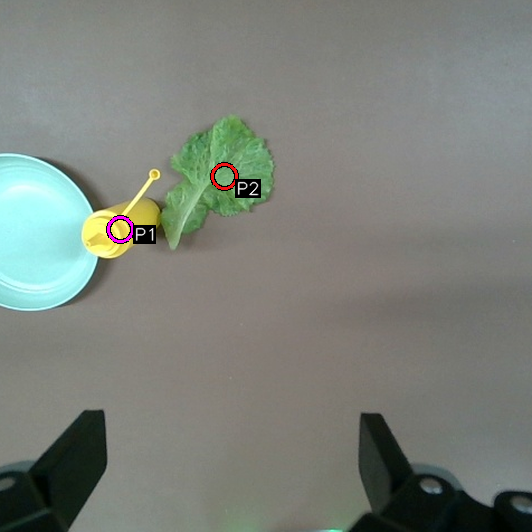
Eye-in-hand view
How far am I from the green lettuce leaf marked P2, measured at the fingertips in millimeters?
Estimated at 401 millimetres.

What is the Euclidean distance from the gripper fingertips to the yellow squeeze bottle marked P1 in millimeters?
I estimate 299 millimetres.

